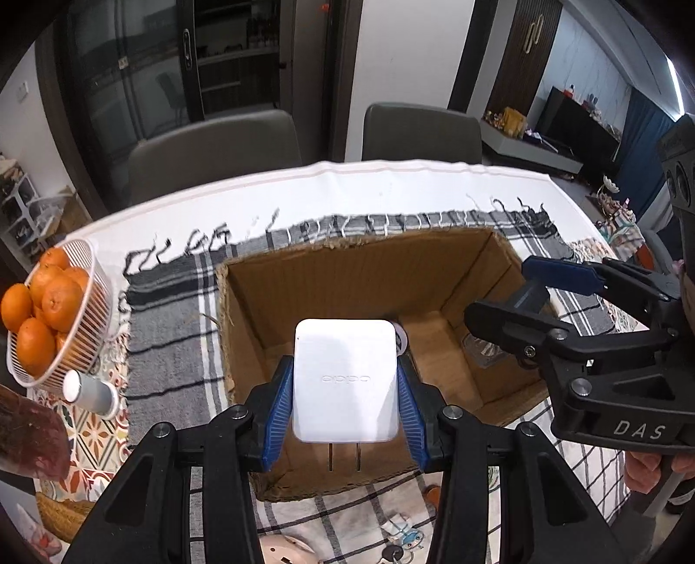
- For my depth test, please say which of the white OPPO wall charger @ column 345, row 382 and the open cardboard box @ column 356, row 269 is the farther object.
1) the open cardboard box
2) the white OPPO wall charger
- 1)
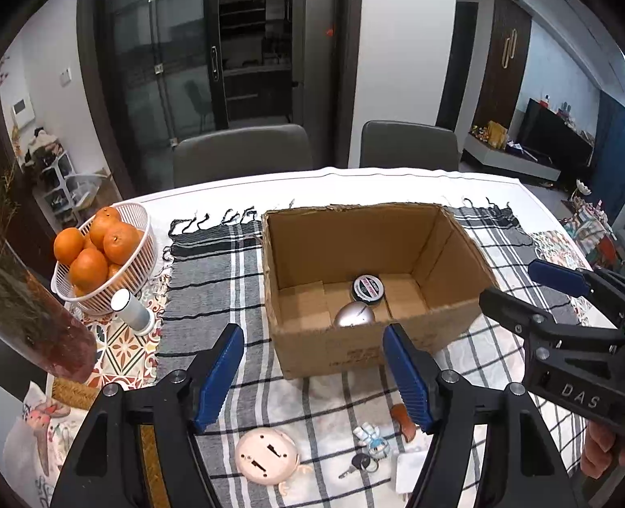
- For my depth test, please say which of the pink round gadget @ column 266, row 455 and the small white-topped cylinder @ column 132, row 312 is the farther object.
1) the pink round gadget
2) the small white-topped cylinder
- 2)
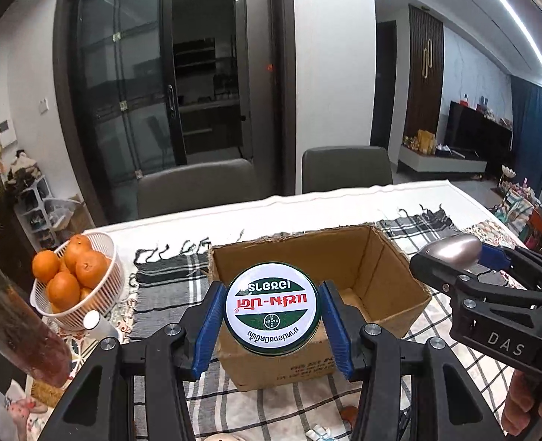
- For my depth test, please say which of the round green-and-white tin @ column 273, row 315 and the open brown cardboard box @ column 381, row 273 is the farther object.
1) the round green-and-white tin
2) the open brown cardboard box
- 2)
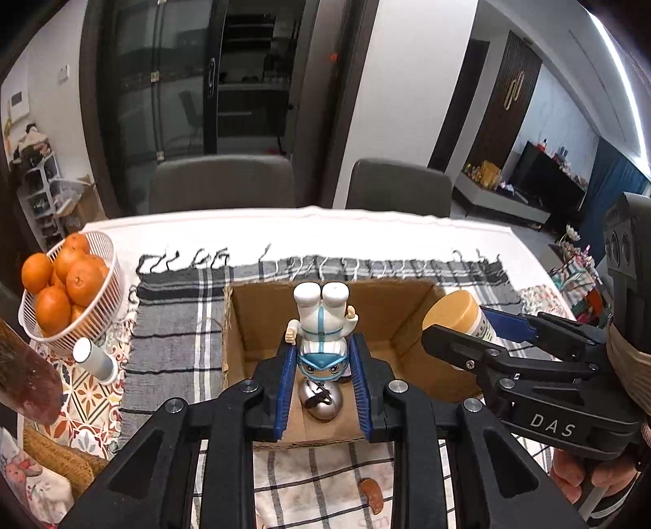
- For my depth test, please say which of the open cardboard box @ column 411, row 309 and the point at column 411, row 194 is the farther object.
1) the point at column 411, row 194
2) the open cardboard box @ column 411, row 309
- 1)
